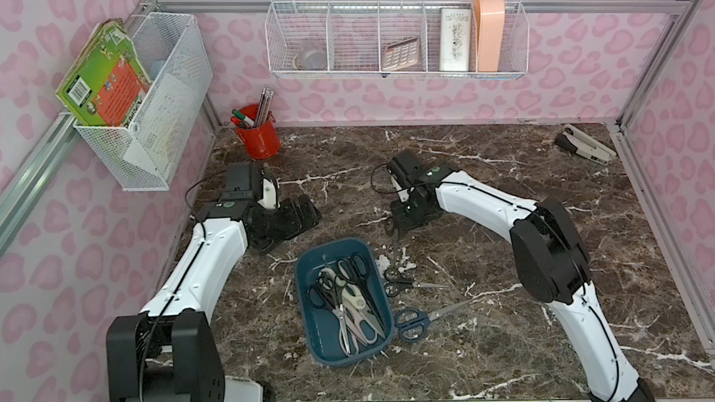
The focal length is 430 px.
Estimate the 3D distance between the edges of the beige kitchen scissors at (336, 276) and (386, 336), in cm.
15.8
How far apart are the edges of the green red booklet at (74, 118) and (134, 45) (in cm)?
18.1
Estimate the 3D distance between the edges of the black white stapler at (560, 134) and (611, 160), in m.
0.145
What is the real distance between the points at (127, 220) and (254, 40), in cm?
50.0
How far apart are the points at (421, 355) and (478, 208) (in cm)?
35.1
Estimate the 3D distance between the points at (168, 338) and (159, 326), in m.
0.034
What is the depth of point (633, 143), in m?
1.250
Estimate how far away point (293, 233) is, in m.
0.789
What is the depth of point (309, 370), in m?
0.821
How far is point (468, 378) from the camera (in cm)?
80.9
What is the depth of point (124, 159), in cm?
79.0
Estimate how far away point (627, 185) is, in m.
1.095
